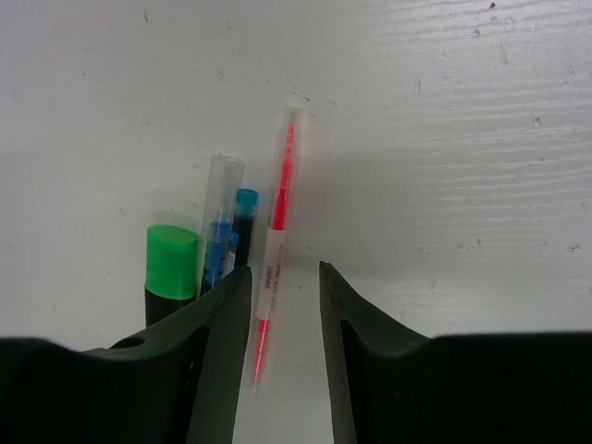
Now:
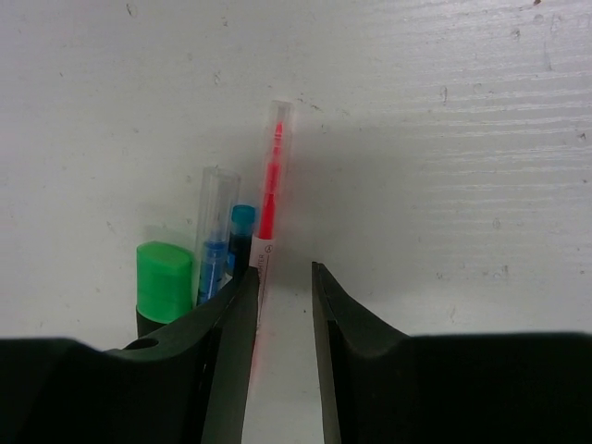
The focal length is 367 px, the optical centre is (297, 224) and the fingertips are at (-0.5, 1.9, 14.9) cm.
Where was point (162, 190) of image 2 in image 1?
[171, 176]
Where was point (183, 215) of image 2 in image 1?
[190, 199]
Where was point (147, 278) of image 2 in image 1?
[155, 255]
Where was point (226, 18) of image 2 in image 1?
[230, 23]
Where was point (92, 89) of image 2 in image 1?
[111, 86]
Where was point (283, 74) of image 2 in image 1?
[279, 71]
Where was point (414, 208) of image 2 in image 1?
[395, 188]
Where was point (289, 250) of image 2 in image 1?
[298, 237]
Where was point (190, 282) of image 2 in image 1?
[195, 260]
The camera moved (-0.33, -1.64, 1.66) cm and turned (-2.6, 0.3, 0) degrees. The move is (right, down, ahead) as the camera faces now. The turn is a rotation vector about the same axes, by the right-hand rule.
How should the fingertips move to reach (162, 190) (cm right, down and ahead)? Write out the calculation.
In image 1: (171, 176)
Lens distortion: small
Without the rotation = (171, 176) rotated by (2.6, -0.3, 0) degrees = (168, 159)
Parallax in y = 159 - 190 = -31 px
Pixels from centre = 159 - 224 = -65 px
Depth = (focal length · move down - pixels from centre · move ahead) / parallax = (367 · (-1.64) - (-65) · 1.66) / (-31) = (-601.88 - (-107.9)) / (-31) = -493.98 / (-31) = 15.9 cm
Right of the camera = (x - centre x) · depth / focal length = (162 - 297) · 15.9 / 367 = -5.8 cm
Down from the camera = (y - centre y) · depth / focal length = (190 - 224) · 15.9 / 367 = -1.5 cm
Offset = (right, down, depth) - fingertips = (-5.8, -1.5, 15.9) - (-0.5, 1.9, 14.9) = (-5.3, -3.4, 1.0) cm
Between the fingers? no
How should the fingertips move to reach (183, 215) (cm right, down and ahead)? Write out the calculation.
In image 1: (190, 199)
Lens distortion: small
Without the rotation = (190, 199) rotated by (2.6, -0.3, 0) degrees = (187, 182)
Parallax in y = 182 - 215 = -33 px
Pixels from centre = 182 - 224 = -42 px
Depth = (focal length · move down - pixels from centre · move ahead) / parallax = (367 · (-1.64) - (-42) · 1.66) / (-33) = (-601.88 - (-69.72)) / (-33) = -532.16 / (-33) = 16.1 cm
Right of the camera = (x - centre x) · depth / focal length = (183 - 297) · 16.1 / 367 = -5.0 cm
Down from the camera = (y - centre y) · depth / focal length = (215 - 224) · 16.1 / 367 = -0.4 cm
Offset = (right, down, depth) - fingertips = (-5.0, -0.4, 16.1) - (-0.5, 1.9, 14.9) = (-4.5, -2.3, 1.2) cm
Between the fingers? no
